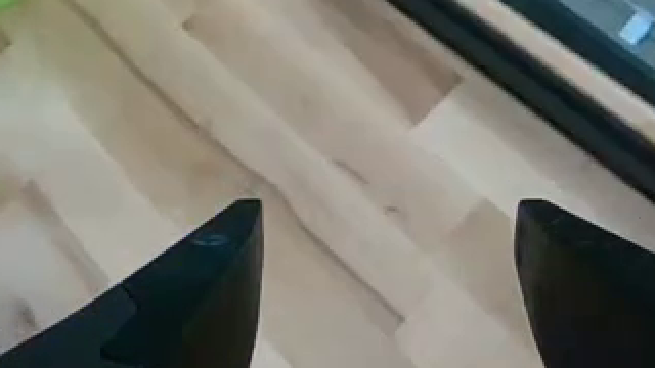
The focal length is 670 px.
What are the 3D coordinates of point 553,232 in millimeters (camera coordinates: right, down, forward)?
(31, 7, 93)

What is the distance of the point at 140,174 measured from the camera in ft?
1.304

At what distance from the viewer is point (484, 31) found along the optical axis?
365mm

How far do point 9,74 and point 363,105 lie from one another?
24.2 cm

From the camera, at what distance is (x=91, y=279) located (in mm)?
382

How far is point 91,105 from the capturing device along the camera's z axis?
0.421 metres

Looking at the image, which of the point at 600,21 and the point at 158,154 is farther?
the point at 600,21

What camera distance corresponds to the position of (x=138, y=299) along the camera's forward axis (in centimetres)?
7.2

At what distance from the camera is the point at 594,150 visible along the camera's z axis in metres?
0.340

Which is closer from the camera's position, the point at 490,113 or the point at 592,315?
the point at 592,315

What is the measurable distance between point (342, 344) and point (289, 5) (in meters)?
0.208

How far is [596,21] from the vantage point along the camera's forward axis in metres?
1.273

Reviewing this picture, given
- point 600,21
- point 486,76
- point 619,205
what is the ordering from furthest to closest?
point 600,21, point 486,76, point 619,205

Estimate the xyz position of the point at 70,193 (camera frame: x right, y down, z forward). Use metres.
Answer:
(-0.154, 0.005, 0.403)

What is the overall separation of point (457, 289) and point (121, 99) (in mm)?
235

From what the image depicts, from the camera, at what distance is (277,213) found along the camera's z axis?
0.372 metres

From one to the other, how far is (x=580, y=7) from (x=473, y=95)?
1.060m

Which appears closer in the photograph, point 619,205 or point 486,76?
point 619,205

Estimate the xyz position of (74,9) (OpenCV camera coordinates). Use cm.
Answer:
(-17.3, -12.0, 44.9)

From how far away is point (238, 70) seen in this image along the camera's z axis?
0.406 metres

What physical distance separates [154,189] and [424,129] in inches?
6.30

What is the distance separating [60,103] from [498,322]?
0.297m

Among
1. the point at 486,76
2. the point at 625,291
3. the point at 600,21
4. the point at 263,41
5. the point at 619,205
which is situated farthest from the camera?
the point at 600,21
